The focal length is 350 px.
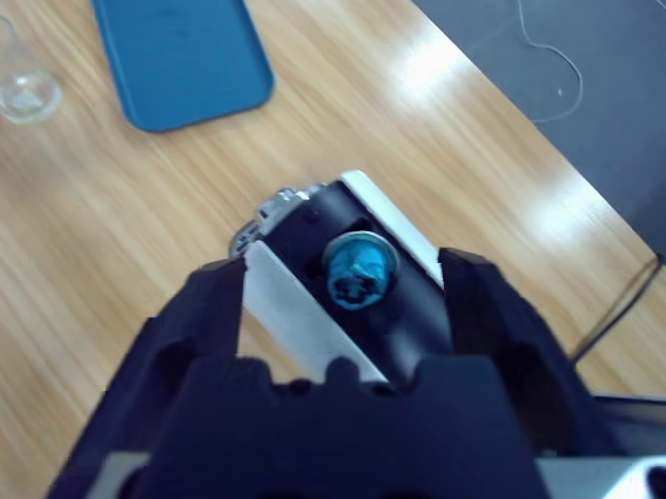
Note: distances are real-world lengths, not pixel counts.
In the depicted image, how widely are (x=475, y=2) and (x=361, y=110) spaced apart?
1543mm

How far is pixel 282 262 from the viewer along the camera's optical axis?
16.0 cm

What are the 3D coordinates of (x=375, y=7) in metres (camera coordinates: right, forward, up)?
(0.057, 0.487, 0.322)

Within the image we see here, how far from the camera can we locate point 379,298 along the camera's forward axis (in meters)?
0.154

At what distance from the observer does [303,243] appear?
0.530 ft

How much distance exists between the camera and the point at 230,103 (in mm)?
420

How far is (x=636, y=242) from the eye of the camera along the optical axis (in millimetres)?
436

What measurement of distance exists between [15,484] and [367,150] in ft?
1.596

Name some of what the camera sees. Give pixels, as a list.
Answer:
- clear drinking glass (20, 85)

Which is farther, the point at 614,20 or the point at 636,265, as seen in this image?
the point at 614,20

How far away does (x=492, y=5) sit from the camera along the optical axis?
1.567 meters

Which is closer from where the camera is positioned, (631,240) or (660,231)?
(631,240)

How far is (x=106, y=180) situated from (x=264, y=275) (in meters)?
0.314

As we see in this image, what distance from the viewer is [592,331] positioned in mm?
397

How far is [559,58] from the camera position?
1.534m

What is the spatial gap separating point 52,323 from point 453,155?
18.72 inches

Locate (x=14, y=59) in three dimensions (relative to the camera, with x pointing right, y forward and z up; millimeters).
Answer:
(-362, 405, 216)

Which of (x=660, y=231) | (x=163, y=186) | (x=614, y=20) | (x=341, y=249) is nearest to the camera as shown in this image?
(x=341, y=249)
